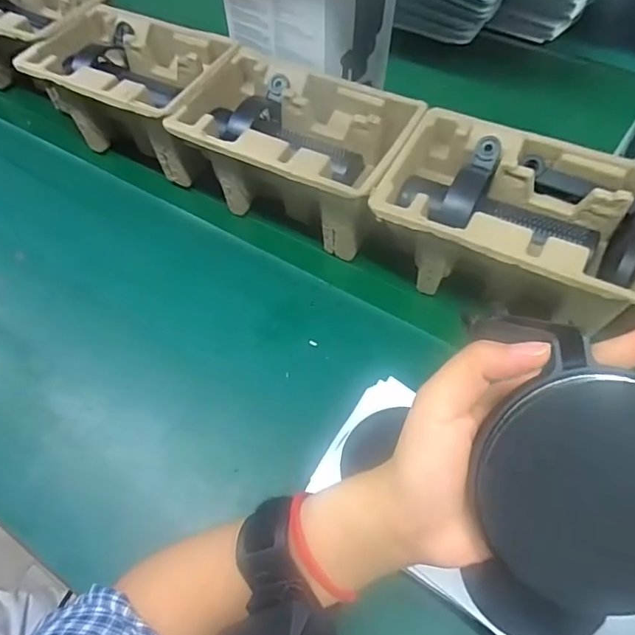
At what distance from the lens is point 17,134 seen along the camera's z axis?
0.644m

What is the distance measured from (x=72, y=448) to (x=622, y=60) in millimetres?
845

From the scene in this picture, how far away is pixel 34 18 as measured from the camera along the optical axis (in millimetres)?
645

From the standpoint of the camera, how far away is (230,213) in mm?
579

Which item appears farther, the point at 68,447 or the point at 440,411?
the point at 68,447

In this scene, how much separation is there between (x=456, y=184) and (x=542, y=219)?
3.84 inches

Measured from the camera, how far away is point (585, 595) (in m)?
0.215

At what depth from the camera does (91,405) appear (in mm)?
443

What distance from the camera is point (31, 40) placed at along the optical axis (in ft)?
1.905

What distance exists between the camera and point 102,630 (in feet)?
0.863

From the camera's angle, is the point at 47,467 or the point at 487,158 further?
the point at 487,158

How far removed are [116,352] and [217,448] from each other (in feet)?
0.444

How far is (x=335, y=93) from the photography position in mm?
535

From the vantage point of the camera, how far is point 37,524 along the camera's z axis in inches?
15.45

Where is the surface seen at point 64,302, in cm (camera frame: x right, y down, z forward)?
(-25.1, -1.5, 48.7)

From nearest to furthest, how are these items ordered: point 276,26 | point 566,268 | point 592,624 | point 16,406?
point 592,624, point 566,268, point 16,406, point 276,26

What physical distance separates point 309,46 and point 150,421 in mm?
421

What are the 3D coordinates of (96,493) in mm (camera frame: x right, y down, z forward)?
(-186, 148, 405)

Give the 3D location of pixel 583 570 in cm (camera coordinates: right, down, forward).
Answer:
(11.3, 10.8, 21.5)

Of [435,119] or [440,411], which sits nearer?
[440,411]

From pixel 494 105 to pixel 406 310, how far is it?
50.2 centimetres

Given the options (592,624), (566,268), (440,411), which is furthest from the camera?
(566,268)

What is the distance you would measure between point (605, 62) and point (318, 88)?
46.3 centimetres
